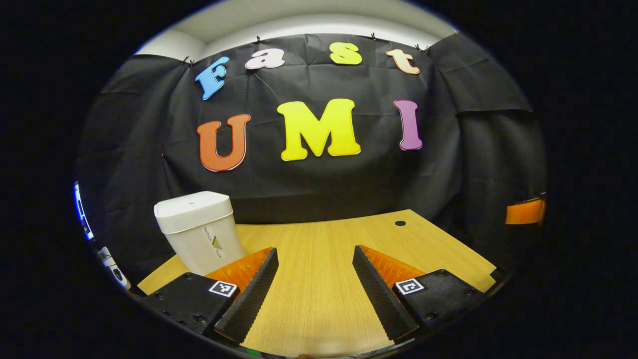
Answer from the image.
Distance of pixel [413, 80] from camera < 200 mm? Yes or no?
No
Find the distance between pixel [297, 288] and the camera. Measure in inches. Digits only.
13.8
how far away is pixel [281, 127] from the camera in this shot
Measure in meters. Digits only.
0.635
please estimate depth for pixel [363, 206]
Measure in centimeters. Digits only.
68.5
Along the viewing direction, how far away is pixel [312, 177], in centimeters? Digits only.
66.7
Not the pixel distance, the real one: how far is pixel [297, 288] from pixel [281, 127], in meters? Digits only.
0.671
